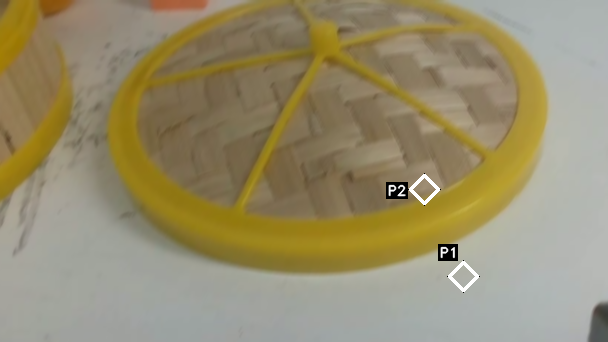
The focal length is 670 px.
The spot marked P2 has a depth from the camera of 28.8 centimeters.
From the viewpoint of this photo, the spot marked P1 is 27.3 centimeters away.
